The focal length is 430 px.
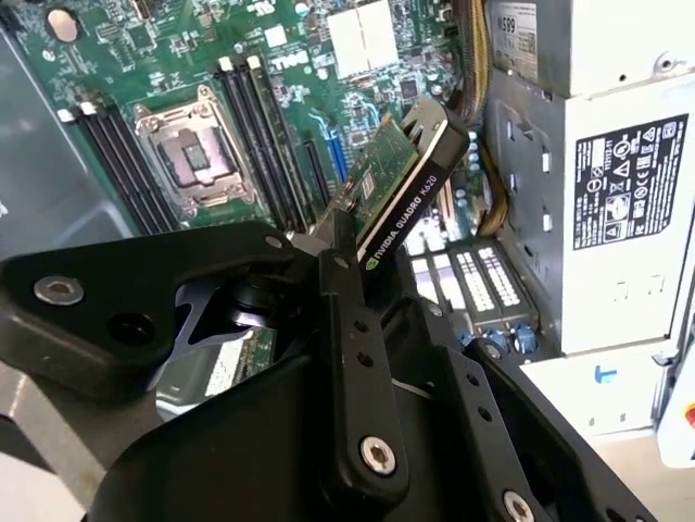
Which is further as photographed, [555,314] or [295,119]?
[295,119]

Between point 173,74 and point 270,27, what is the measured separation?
83 millimetres

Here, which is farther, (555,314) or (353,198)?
(555,314)

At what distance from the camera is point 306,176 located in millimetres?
369

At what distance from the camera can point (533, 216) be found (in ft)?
0.927

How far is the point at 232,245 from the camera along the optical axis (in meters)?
0.098

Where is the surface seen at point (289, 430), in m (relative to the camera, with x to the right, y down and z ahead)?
(-0.009, 0.027, 0.069)

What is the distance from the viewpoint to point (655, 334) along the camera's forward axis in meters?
0.270

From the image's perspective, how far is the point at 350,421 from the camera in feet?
0.217

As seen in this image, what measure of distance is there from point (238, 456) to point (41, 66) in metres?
0.382

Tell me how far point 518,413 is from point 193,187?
1.114 feet

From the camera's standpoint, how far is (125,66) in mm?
322

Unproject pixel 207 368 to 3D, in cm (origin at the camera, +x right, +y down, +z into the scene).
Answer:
(-12.3, 9.6, 38.0)

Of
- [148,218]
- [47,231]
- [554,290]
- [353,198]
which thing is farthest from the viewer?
[148,218]

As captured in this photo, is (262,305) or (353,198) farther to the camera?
(353,198)

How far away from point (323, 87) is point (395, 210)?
23.5 cm

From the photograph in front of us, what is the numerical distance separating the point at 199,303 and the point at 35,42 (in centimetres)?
34.2

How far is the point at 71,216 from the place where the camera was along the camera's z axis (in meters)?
0.334

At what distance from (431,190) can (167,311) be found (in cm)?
8.4

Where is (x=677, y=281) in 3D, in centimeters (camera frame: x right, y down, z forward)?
(19.3, 1.2, 24.8)

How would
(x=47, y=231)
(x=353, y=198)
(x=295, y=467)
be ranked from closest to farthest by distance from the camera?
(x=295, y=467)
(x=353, y=198)
(x=47, y=231)

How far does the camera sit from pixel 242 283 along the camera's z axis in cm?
10.2

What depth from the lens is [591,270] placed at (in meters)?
0.246
